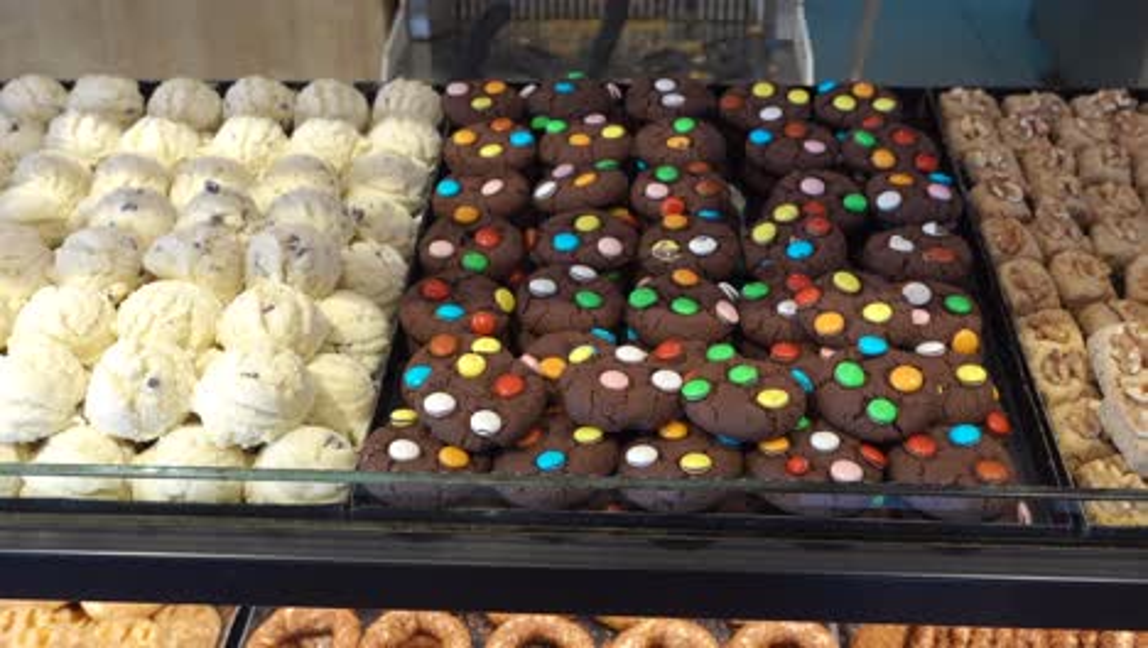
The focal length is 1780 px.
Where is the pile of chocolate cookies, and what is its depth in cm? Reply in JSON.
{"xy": [695, 300], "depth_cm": 95.0}
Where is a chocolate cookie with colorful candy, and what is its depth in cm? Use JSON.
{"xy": [818, 467], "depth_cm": 84.9}
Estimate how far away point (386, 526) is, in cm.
83.0
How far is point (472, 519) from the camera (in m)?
0.831
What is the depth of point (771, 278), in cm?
98.1
